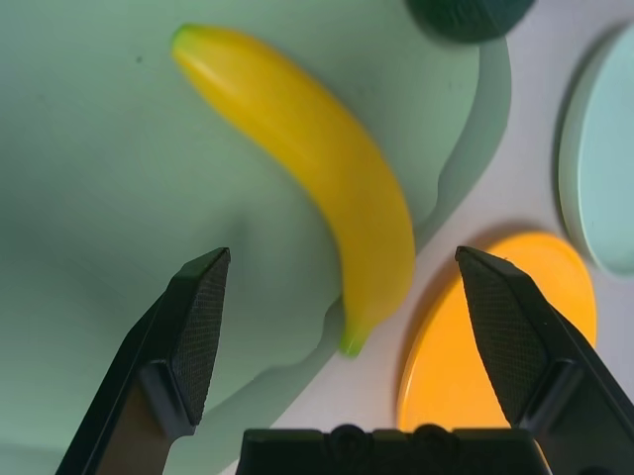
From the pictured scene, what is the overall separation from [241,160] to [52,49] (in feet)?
0.23

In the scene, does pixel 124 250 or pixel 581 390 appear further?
pixel 124 250

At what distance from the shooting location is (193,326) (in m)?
0.09

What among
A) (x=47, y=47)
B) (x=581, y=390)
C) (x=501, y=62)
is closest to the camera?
(x=581, y=390)

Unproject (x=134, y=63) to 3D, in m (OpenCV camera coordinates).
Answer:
(-0.062, -0.061, 0.135)

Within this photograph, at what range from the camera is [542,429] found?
83mm

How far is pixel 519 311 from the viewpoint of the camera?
0.09 m

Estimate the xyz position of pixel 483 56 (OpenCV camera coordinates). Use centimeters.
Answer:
(9.8, -10.3, 22.1)

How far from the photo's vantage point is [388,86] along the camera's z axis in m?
0.19

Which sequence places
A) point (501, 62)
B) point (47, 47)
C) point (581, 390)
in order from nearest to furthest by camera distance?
point (581, 390)
point (47, 47)
point (501, 62)

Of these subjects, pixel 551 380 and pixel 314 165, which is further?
pixel 314 165

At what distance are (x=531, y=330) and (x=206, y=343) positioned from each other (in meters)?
0.08

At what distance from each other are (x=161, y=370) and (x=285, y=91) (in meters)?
0.11

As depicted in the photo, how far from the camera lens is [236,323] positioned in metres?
0.17

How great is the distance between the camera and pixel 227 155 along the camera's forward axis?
154mm

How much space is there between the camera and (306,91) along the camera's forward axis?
0.15 meters

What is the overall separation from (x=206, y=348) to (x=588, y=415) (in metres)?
0.08

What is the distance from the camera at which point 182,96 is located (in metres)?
0.14

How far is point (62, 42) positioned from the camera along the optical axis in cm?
12.5

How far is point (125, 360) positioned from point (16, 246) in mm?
86

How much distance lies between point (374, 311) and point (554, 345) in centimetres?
11.6

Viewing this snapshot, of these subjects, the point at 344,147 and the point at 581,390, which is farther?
the point at 344,147

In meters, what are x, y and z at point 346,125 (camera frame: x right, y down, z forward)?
(0.014, -0.047, 0.163)
